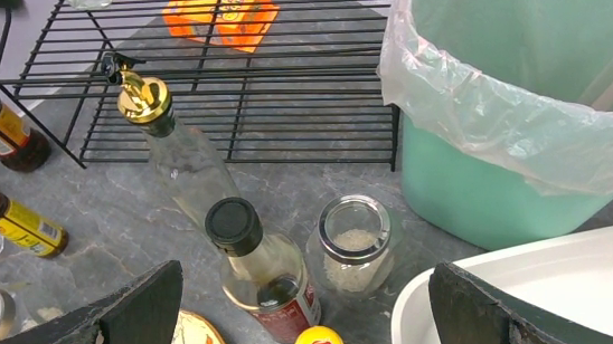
Operator: Of the two sideways gaps around the small yellow-labelled bottle at (35, 233), is the gap to the left border the smaller one?
Robot: Yes.
Operator: Does the gold cap at (144, 99) fall short of being as close to the camera as the small yellow-labelled bottle at (35, 233)?
Robot: No.
Operator: For someone opposite the camera, to bring the gold cap at (144, 99) closer to the small yellow-labelled bottle at (35, 233), should I say move it to your right or left?
Robot: Right.
Operator: Moving sideways at a steady speed, the gold cap at (144, 99) would exit the picture quickest by heading which way, left or right?
Robot: Left.
